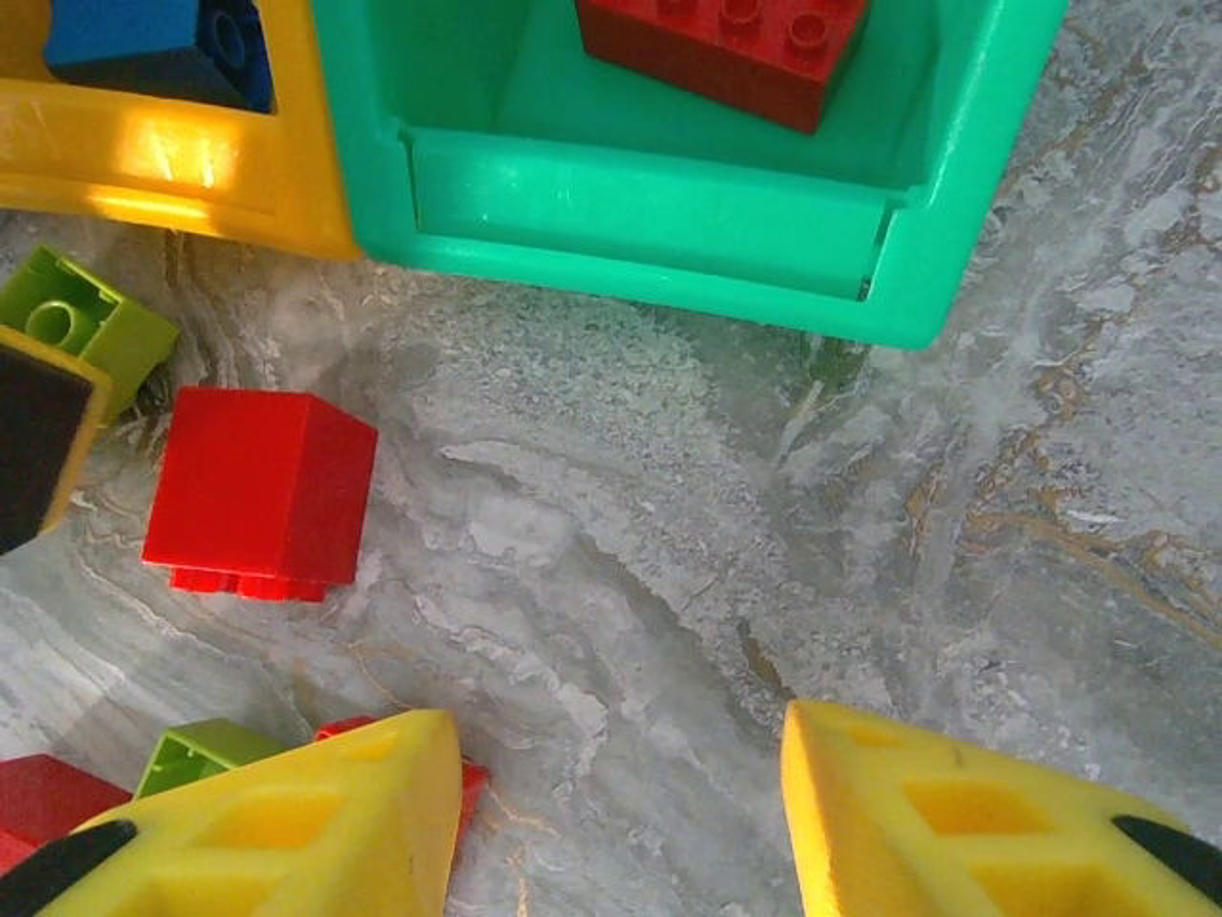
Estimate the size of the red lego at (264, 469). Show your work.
True span: about 4.3 cm
Opposite edges: (243, 596), (277, 392)
Span in the image = sqrt((277 - 243)^2 + (596 - 392)^2) = 207 px
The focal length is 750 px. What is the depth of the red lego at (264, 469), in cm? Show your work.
Distance from the camera = focal length * true span / span in the image = 750 * 4.3 / 207 = 15.6 cm
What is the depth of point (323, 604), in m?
0.177
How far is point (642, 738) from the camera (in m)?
0.160
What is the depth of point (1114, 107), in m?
0.174
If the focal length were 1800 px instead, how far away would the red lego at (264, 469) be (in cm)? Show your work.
Distance from the camera = focal length * true span / span in the image = 1800 * 4.3 / 207 = 37.4 cm
